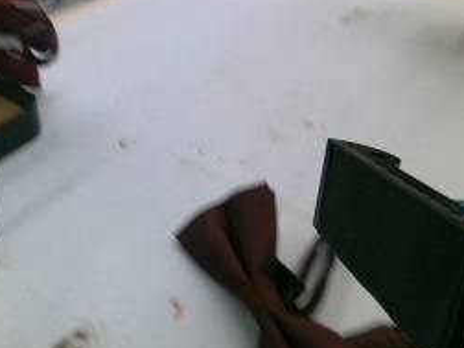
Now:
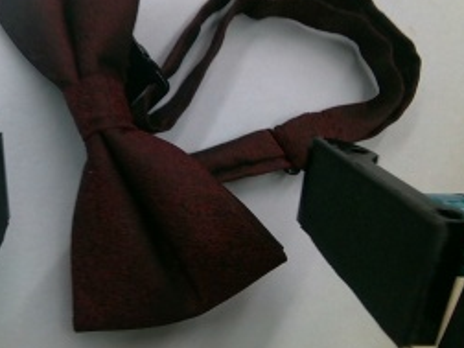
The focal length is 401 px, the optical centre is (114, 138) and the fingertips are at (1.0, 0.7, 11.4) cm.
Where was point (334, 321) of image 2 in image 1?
out of view
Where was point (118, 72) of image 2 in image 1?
[272, 278]
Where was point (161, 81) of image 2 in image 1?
[297, 283]
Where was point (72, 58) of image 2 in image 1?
[242, 267]
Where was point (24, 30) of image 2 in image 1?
[205, 252]
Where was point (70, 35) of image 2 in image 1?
[238, 253]
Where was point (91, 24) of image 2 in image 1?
[250, 246]
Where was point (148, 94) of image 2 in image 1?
[290, 291]
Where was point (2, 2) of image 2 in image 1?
[189, 237]
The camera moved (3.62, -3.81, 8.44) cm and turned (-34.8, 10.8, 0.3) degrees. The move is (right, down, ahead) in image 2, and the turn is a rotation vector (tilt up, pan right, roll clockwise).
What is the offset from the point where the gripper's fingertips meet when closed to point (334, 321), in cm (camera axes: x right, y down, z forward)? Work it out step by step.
Match in image 1: out of view, so can't triangulate
Depth by eye: about 12.0 cm
Right of the camera = (x - centre x) * depth / focal length = (334 - 114) * 12.0 / 401 = 6.6 cm
Down from the camera = (y - centre y) * depth / focal length = (321 - 138) * 12.0 / 401 = 5.5 cm
From the fingertips = (right, down, depth) - fingertips = (6.6, 5.5, 12.0) - (1.0, 0.7, 11.4) = (5.6, 4.8, 0.6) cm
Between the fingers? no
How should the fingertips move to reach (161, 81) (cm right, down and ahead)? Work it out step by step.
Match in image 1: (297, 283)
Lens distortion: small
With the camera's turn undone = (297, 283) rotated by (34.8, -10.8, -0.3) degrees = (207, 29)
Shift in y = 29 - 81 = -52 px
Pixels from centre = 29 - 138 = -109 px
Depth = (focal length * move down - pixels from centre * move ahead) / shift = (401 * (-3.81) - (-109) * 8.44) / (-52) = (-1527.81 - (-919.96)) / (-52) = -607.85 / (-52) = 11.7 cm
Right of the camera = (x - centre x) * depth / focal length = (161 - 114) * 11.7 / 401 = 1.4 cm
Down from the camera = (y - centre y) * depth / focal length = (81 - 138) * 11.7 / 401 = -1.7 cm
From the fingertips = (right, down, depth) - fingertips = (1.4, -1.7, 11.7) - (1.0, 0.7, 11.4) = (0.4, -2.4, 0.3) cm
Between the fingers? no
